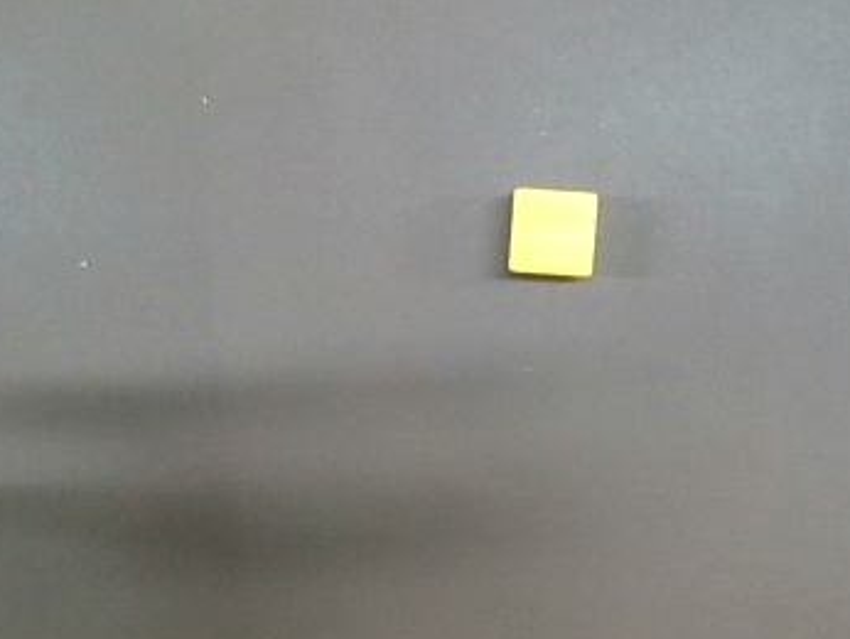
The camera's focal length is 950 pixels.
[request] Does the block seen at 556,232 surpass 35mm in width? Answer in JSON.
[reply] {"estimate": true}
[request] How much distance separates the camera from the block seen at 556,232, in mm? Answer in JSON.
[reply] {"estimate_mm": 566}
